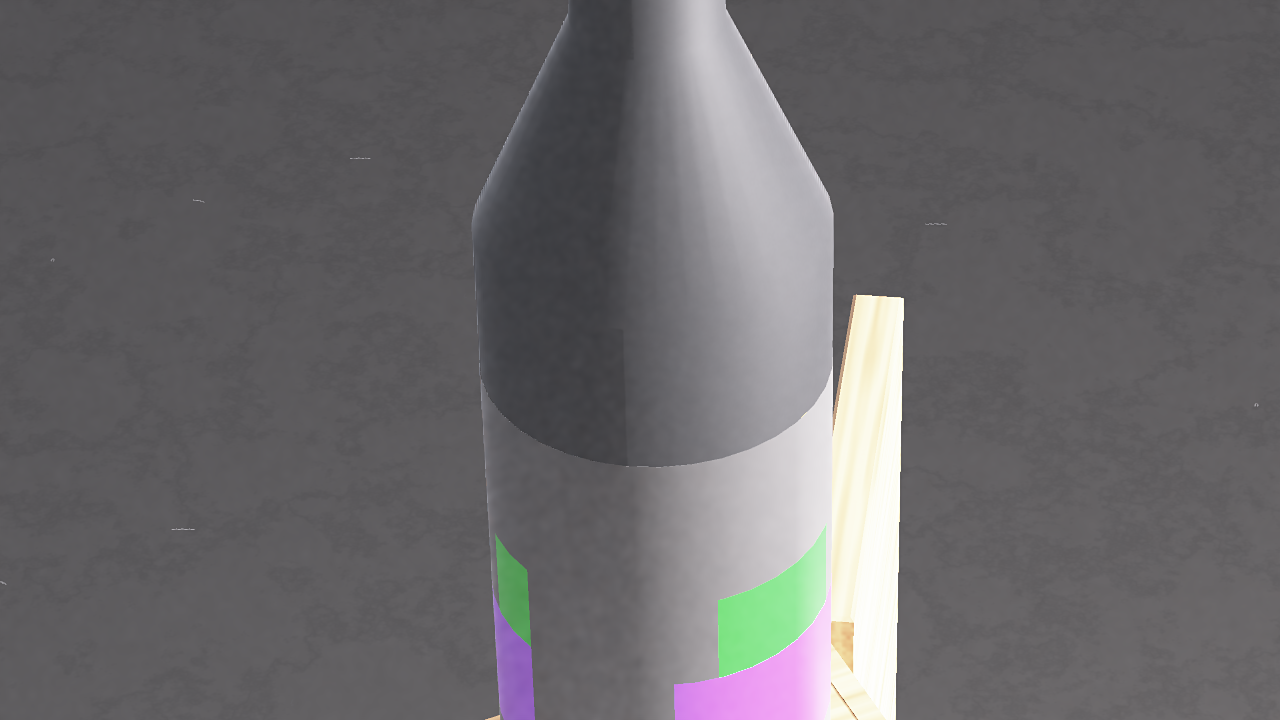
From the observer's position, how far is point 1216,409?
1.943 m

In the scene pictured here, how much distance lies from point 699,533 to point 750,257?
6.7 cm

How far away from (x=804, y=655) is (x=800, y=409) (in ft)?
0.232

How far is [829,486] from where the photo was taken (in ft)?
3.018

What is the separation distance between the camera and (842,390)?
1137 mm

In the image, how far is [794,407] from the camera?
2.904 ft

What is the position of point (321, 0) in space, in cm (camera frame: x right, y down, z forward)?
(-16.8, -19.0, 223.1)

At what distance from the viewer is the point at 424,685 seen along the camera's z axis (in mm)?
1808

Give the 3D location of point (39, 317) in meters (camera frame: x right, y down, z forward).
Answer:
(-0.287, -0.020, 2.019)

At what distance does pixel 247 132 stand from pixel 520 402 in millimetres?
1271

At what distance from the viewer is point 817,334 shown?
883mm

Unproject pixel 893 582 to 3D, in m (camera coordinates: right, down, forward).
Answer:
(0.073, 0.064, 1.213)

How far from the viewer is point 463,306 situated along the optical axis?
2018 mm

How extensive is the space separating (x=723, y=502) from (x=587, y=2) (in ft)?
0.377

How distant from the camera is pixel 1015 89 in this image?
215.1 cm

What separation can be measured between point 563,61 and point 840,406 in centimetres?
29.7

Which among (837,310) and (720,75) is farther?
(837,310)

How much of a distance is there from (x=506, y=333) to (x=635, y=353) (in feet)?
0.104

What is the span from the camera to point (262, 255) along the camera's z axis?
2.054m
